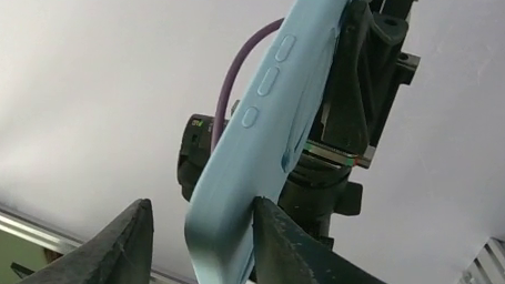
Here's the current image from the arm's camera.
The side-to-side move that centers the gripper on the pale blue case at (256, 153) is 1.5 centimetres to the right.
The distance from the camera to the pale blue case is 13.4 centimetres.
